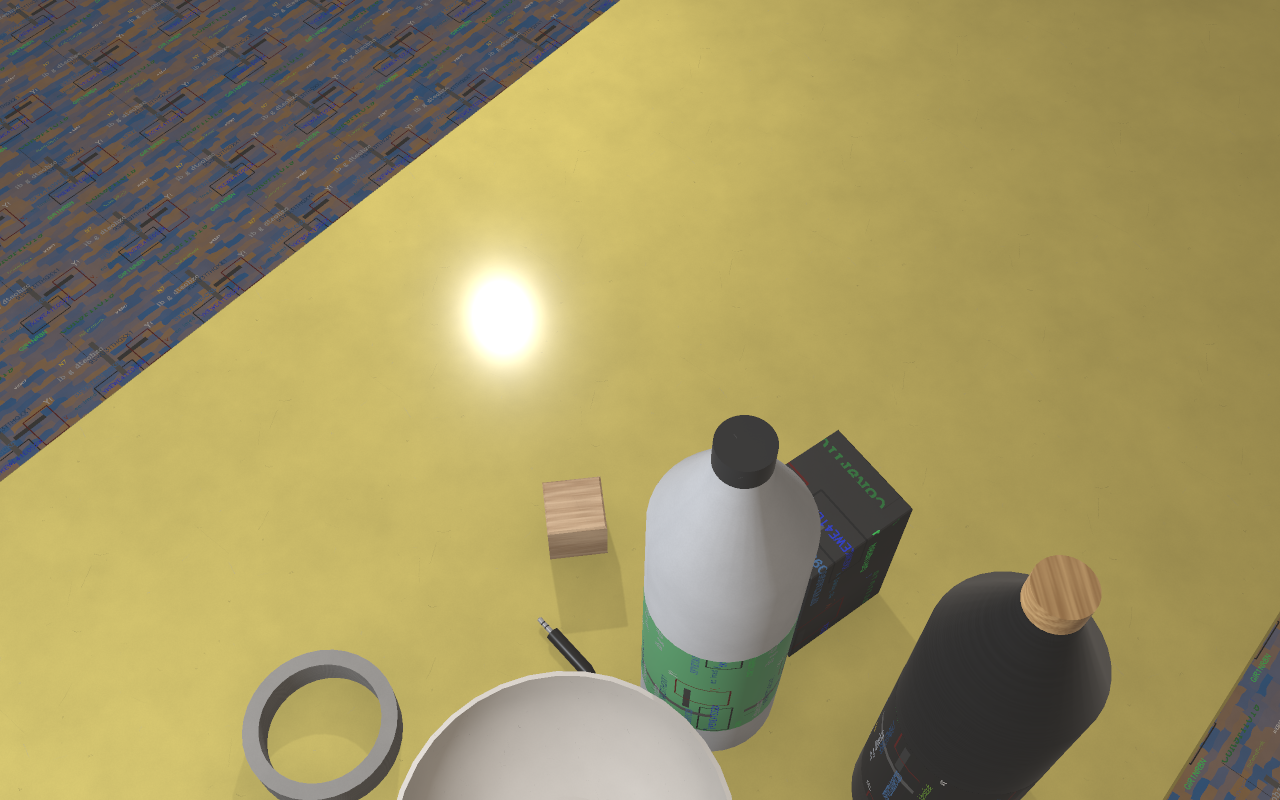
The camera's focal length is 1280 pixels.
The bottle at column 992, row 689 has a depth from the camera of 578 millimeters.
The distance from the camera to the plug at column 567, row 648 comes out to 845 millimeters.
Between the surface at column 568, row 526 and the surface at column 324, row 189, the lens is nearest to the surface at column 568, row 526.
